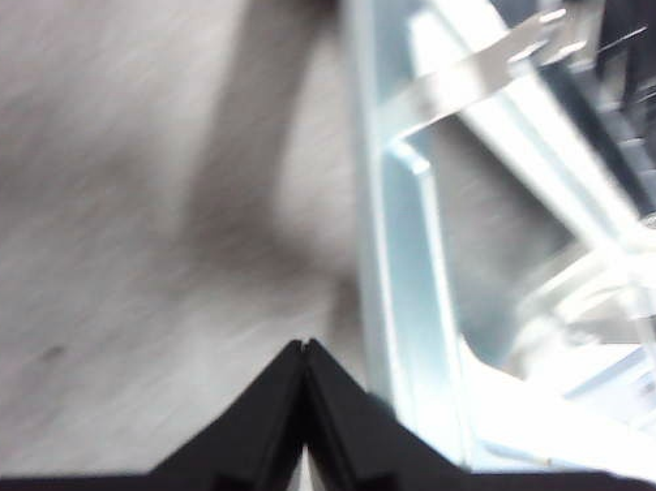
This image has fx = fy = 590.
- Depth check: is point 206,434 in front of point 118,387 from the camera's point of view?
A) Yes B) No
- A
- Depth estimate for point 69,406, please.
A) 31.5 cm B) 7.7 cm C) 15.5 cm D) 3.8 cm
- C
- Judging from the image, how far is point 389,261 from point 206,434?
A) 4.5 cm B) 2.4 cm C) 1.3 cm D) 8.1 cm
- D
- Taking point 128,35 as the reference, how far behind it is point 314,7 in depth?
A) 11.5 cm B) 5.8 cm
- B
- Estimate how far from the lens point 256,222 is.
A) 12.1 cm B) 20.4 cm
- B
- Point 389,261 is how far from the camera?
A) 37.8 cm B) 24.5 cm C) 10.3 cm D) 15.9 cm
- D
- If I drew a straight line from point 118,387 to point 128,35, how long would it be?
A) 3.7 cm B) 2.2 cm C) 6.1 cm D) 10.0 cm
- D
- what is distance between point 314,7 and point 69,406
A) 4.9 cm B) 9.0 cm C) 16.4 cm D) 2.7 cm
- C
